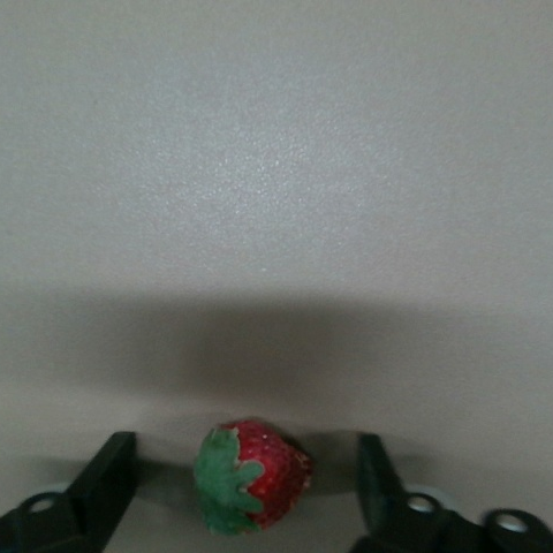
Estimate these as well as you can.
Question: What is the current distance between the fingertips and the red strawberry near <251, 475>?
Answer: From the end effector fingertips to the red strawberry near <251, 475> it is 0.036 meters.

